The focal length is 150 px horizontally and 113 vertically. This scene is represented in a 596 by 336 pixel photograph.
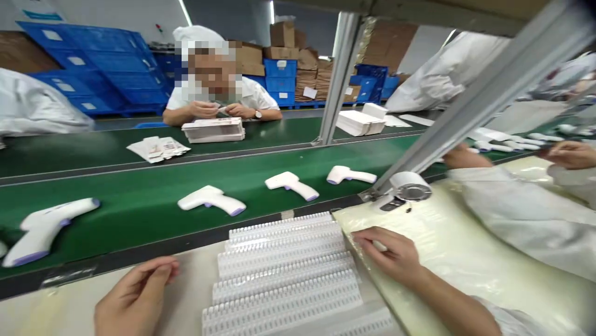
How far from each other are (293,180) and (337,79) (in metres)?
0.397

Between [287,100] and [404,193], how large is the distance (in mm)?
2936

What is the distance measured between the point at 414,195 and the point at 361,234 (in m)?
0.129

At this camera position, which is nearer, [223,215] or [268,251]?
[268,251]

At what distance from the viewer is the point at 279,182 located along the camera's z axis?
411 millimetres

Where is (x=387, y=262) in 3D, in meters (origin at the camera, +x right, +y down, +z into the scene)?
(0.127, 0.190, 0.215)

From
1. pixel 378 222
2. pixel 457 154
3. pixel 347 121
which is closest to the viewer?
pixel 378 222

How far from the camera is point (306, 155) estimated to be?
574mm

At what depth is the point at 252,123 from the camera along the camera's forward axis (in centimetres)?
80.1

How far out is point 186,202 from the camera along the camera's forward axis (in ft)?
1.130

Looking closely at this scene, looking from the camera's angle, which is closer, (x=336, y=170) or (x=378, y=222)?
(x=378, y=222)

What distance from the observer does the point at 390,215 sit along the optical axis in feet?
1.145

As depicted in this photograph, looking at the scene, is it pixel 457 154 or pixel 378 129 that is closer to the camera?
pixel 457 154

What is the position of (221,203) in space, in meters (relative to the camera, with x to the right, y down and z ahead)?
(-0.195, 0.121, 0.347)

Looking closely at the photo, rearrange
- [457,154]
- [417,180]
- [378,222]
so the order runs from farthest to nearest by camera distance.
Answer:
[457,154], [378,222], [417,180]

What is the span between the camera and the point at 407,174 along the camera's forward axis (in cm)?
27.8

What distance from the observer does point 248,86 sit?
0.737m

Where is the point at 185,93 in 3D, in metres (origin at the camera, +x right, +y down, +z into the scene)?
(-0.650, -0.529, 0.799)

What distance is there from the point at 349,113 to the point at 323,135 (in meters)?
0.287

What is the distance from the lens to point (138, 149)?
506 millimetres

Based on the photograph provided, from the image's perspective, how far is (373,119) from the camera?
708mm

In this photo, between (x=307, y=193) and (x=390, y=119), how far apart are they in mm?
911

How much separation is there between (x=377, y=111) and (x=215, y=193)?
2.844ft
